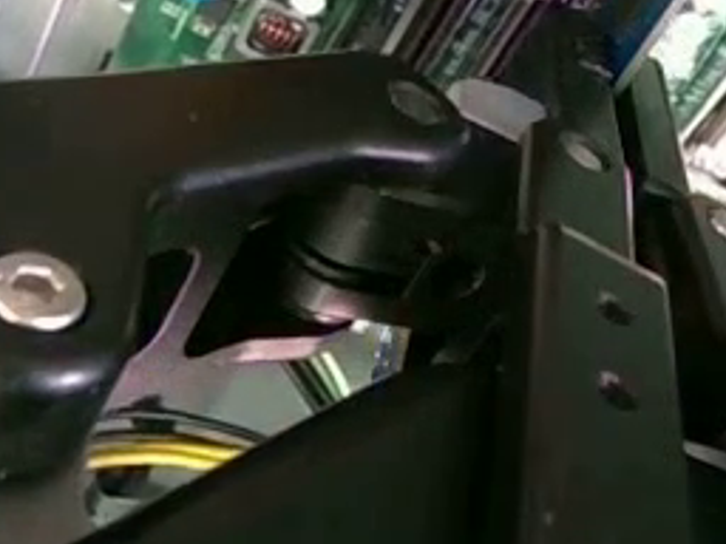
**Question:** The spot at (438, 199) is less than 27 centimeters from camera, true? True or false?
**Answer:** True.

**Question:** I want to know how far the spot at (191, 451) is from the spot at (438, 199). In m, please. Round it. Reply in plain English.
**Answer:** The distance separating the spot at (191, 451) and the spot at (438, 199) is roughly 0.11 meters.

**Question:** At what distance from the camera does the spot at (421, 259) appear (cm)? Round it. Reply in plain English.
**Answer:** Along the camera's viewing axis, the spot at (421, 259) is 12 centimeters out.

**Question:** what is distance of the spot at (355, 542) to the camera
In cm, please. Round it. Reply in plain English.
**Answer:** The camera sees the spot at (355, 542) at a depth of 7 centimeters.

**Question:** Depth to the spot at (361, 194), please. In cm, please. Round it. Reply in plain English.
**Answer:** From the lens, the spot at (361, 194) is about 11 centimeters away.

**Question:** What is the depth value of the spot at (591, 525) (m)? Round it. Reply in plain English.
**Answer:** Along the camera's viewing axis, the spot at (591, 525) is 0.07 meters out.

